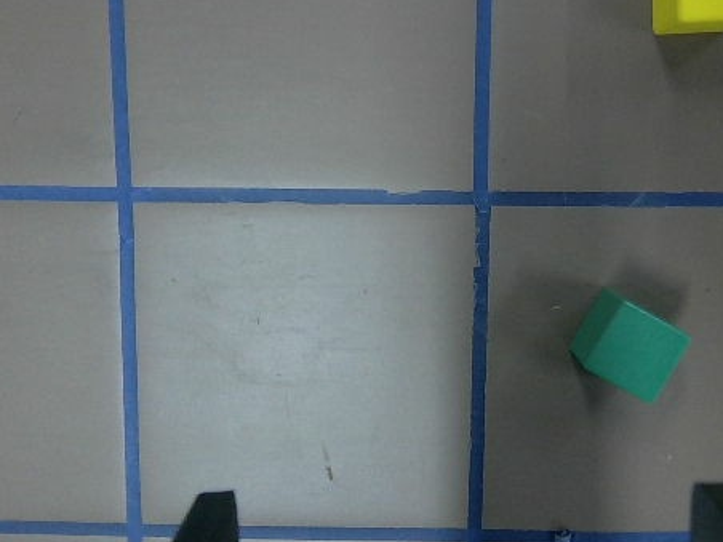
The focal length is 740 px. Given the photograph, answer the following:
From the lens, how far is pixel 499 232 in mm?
490

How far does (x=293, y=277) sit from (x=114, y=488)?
7.75 inches

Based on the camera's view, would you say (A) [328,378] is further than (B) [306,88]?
Yes

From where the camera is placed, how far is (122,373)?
521mm

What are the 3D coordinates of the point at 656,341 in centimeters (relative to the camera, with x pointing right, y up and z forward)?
(17.8, -4.3, 44.2)

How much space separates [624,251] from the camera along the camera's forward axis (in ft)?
1.601

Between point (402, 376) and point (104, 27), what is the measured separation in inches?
11.89

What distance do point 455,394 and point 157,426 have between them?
0.206m

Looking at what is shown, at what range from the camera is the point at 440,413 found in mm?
513

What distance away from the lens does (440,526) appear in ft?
1.728

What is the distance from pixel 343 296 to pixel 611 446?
8.38 inches

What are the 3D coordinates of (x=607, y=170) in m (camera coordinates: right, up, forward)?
(0.162, 0.066, 0.480)

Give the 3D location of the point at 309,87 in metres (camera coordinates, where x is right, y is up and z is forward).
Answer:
(-0.034, 0.120, 0.482)

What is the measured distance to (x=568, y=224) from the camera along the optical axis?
487 mm

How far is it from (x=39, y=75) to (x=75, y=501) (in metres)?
0.293

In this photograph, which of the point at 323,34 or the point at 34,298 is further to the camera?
the point at 34,298

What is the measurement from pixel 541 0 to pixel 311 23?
0.149m

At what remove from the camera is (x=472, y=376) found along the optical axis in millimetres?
508

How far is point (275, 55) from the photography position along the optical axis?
0.479m

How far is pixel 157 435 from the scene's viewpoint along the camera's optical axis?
527 millimetres

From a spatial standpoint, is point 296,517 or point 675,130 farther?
point 296,517
